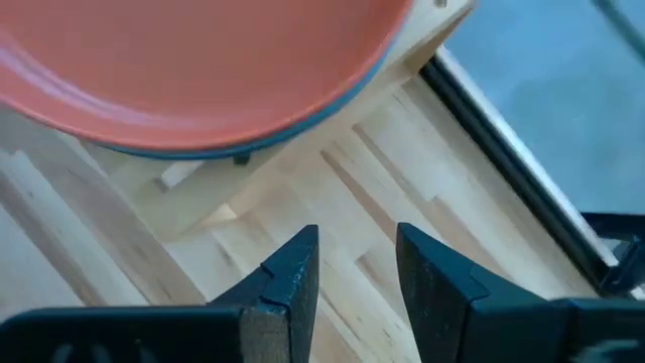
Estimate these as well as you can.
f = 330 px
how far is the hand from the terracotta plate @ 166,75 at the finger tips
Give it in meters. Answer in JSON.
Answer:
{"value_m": 0.109}
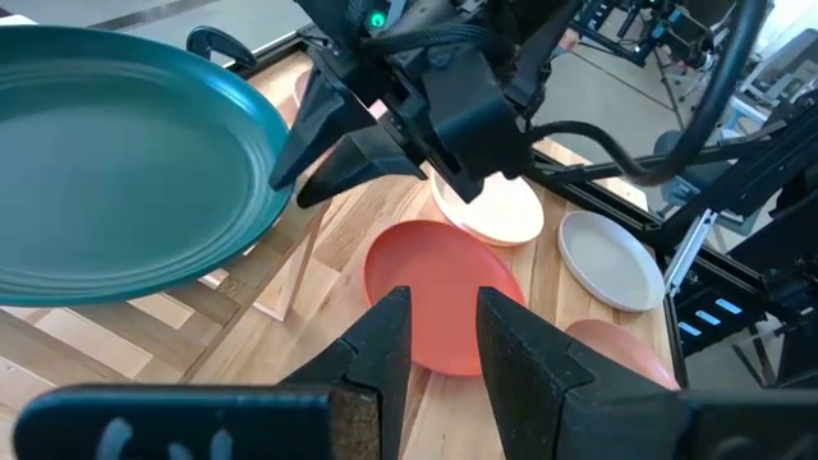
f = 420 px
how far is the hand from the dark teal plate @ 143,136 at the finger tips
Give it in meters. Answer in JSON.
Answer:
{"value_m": 0.241}
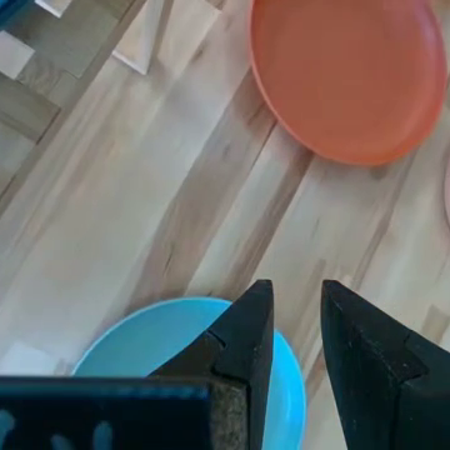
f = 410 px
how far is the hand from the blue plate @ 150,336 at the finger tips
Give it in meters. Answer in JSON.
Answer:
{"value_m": 0.225}
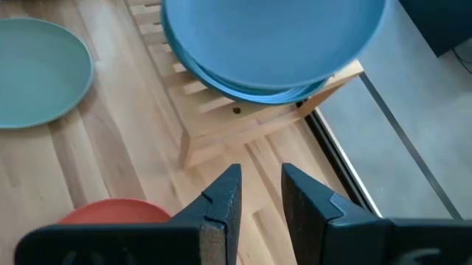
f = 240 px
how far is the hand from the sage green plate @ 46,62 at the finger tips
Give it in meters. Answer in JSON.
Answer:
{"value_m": 0.439}
